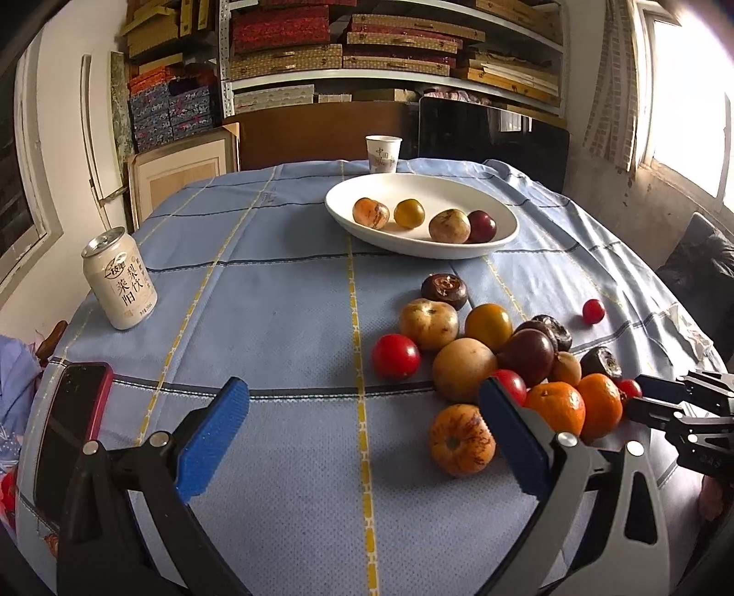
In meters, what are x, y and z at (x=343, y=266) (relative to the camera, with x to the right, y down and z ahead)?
(-0.020, -0.038, 0.290)

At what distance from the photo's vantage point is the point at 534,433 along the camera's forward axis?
0.223 ft

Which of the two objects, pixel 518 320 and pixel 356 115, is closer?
pixel 518 320

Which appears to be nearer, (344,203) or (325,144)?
(344,203)

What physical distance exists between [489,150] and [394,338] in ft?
4.69

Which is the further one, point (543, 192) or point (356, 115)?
point (356, 115)

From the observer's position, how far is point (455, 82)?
106.3 cm

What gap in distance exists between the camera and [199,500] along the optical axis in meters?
0.11

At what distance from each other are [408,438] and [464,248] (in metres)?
0.18

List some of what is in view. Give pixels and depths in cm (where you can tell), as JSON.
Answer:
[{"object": "drink can", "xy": [119, 279]}, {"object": "white oval bowl", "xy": [459, 251], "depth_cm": 26.0}, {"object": "paper cup", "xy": [383, 152], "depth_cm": 49.7}, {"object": "red-cased phone", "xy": [68, 436]}, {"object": "speckled orange fruit", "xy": [461, 439], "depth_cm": 12.5}]

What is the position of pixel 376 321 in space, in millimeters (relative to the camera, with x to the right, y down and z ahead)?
(11, 16, 231)

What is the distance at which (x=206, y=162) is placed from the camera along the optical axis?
42.03 inches

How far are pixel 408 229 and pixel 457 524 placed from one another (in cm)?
31.2

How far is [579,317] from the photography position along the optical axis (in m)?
0.24

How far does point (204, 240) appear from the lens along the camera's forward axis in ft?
1.11

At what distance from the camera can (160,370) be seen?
183 mm

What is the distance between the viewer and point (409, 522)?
0.11 m

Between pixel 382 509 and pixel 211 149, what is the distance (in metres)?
1.44
